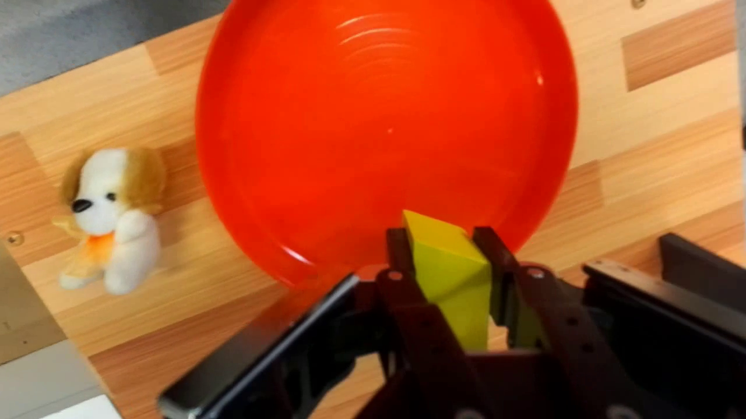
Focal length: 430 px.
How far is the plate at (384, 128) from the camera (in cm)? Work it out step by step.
Real size ≈ 18.4 cm
Opposite edges: (196, 143), (573, 143)
Size in the image = 573 − 196 = 377 px
Distance = focal length × real size / size in the image = 430 × 18.4 / 377 = 21.0 cm
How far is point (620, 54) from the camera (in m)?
0.228
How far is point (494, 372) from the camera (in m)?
0.090
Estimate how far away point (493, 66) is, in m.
0.216
